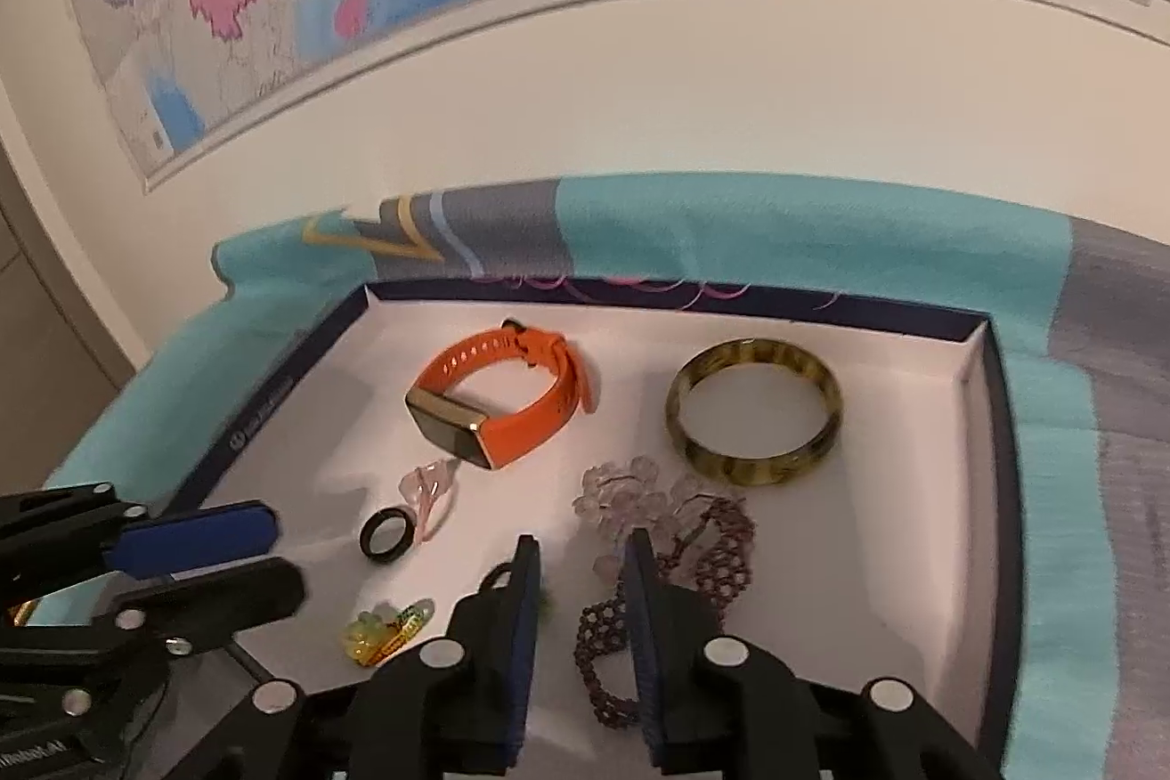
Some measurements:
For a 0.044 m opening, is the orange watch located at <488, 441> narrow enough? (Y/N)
N
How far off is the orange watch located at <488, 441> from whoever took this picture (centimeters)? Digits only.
18.5
